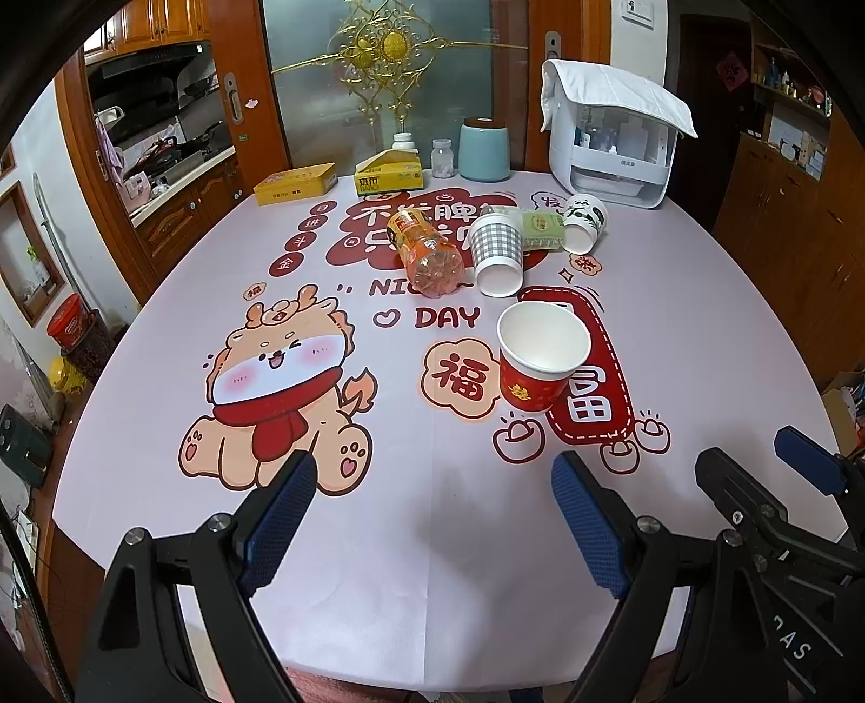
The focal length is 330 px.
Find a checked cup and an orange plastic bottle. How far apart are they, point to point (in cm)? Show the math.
Checked cup: pixel (498, 249), depth ≈ 34.2 cm
Orange plastic bottle: pixel (426, 254), depth ≈ 33.6 cm
Offset in the image plane ≈ 7.8 cm
Depth offset = 34.2 − 33.6 = 0.6 cm
Straight-line distance = √(offset in the image plane² + depth offset²) = √(7.8² + 0.6²) = 7.8 cm
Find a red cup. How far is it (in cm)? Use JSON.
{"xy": [535, 367], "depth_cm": 21.6}
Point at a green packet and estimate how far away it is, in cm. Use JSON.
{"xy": [540, 230], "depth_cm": 39.6}
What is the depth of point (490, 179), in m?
0.615
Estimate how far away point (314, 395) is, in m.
0.301
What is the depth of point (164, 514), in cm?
21.8
